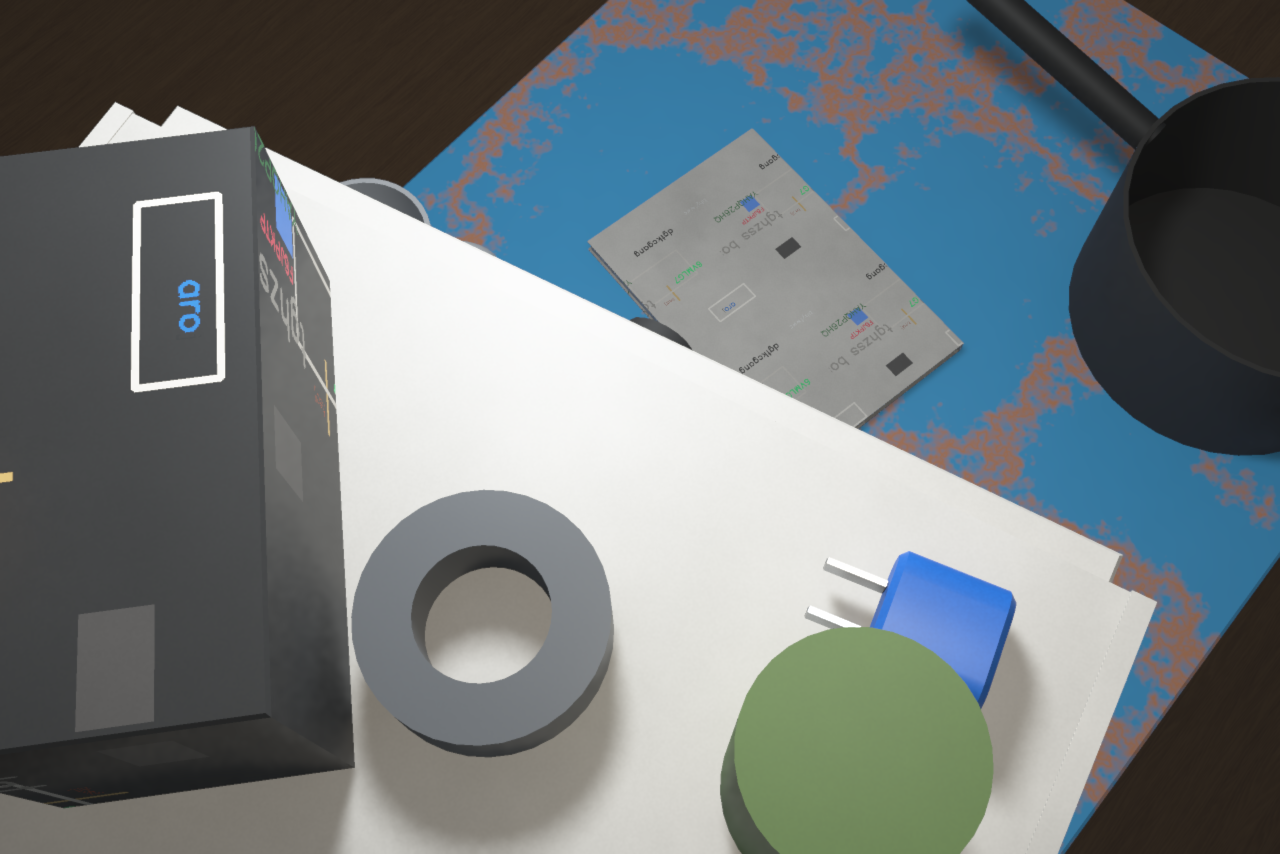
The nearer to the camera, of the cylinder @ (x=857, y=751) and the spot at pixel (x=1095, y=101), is the cylinder @ (x=857, y=751).
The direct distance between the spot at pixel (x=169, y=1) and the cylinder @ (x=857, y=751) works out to 190 centimeters.
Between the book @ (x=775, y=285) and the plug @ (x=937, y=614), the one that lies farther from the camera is the book.
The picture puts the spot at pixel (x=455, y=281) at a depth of 35 centimeters.
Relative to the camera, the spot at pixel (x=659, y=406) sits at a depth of 33 centimeters.
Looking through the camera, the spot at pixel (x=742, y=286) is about 84 centimeters away.
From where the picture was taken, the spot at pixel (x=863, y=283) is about 84 centimeters away.
